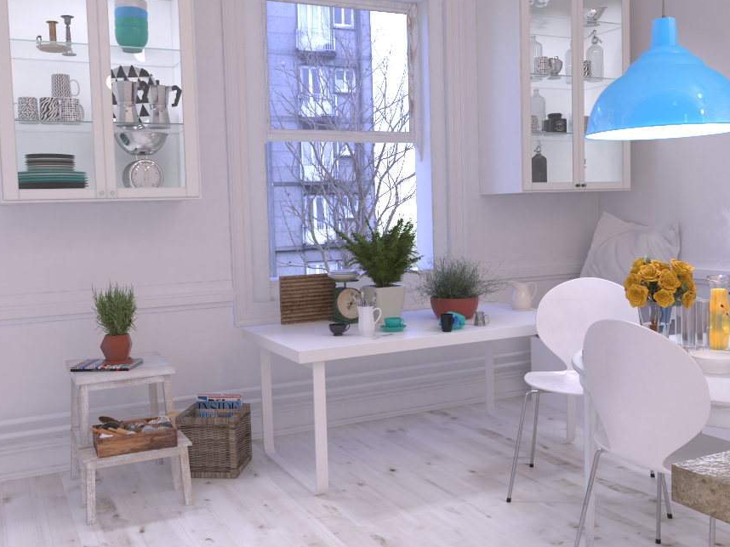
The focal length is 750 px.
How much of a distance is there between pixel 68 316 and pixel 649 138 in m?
2.67

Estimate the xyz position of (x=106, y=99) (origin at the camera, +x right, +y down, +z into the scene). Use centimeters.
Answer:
(-109, -74, 315)

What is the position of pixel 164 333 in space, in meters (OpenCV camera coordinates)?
(-0.99, 0.29, 3.72)

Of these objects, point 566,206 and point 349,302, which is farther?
point 566,206

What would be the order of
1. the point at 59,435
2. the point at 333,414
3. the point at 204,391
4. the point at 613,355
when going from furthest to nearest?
the point at 333,414 → the point at 204,391 → the point at 59,435 → the point at 613,355

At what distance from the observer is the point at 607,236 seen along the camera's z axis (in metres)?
4.72

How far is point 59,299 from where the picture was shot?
3481mm

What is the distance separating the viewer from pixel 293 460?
355 cm

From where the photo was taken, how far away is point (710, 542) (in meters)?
1.96

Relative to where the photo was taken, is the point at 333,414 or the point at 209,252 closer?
the point at 209,252

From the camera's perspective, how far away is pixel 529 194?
4701 mm

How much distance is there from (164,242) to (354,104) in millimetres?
1365

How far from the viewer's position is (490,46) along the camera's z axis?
14.3 feet

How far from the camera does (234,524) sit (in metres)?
2.84

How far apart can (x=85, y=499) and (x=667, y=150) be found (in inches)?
142

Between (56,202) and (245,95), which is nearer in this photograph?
(56,202)

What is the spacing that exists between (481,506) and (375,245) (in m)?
1.23

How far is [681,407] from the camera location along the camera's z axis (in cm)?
197

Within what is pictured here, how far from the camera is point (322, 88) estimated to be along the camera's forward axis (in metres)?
4.18

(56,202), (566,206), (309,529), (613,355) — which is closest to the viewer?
(613,355)

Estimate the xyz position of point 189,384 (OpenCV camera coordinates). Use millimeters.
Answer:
(-885, 561, 3794)

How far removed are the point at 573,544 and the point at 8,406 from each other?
8.19ft

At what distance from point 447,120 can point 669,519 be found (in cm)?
249
